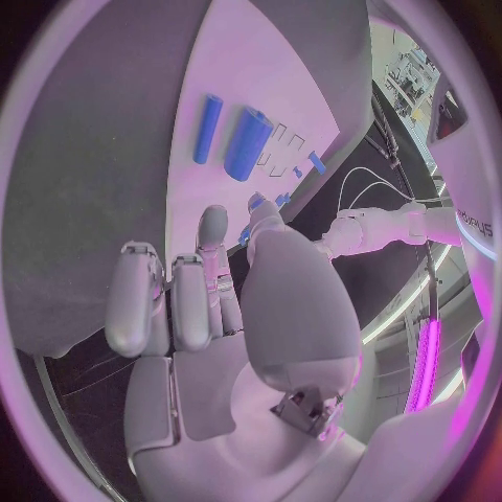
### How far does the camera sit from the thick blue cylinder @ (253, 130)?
11.0 centimetres.

